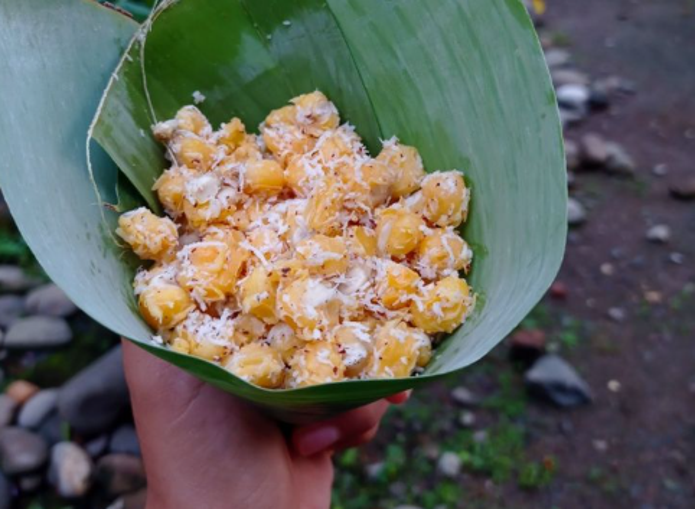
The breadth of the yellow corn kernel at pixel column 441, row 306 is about 0.6 inches.
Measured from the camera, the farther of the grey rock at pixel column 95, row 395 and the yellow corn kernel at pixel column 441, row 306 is the grey rock.
